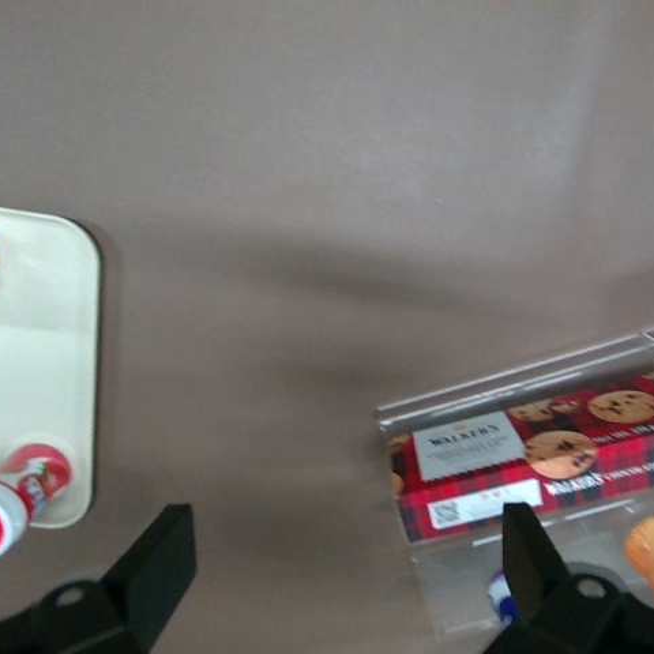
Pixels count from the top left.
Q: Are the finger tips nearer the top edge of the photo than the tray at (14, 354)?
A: No
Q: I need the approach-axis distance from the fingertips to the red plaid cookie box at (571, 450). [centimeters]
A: ~18.2 cm
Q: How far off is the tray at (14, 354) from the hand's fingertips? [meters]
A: ~0.398 m
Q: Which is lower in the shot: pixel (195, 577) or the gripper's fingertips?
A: Pixel (195, 577)
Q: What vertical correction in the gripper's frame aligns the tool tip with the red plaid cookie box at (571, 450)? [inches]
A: Down 2.0 in
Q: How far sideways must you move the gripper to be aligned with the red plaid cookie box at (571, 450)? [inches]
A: Right 5.1 in
